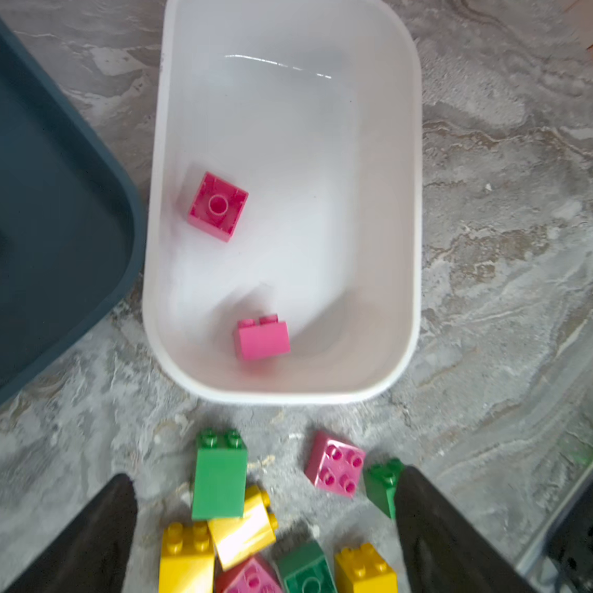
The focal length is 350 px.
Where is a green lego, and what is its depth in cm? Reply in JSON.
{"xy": [304, 572], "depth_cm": 23.1}
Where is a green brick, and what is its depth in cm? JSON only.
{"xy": [221, 459], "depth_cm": 21.4}
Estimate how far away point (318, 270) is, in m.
0.269
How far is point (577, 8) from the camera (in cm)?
39.6
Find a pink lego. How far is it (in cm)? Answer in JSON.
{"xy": [335, 457], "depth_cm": 24.4}
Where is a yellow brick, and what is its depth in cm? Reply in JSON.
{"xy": [187, 546], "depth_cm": 21.6}
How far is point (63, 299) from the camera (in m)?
0.226
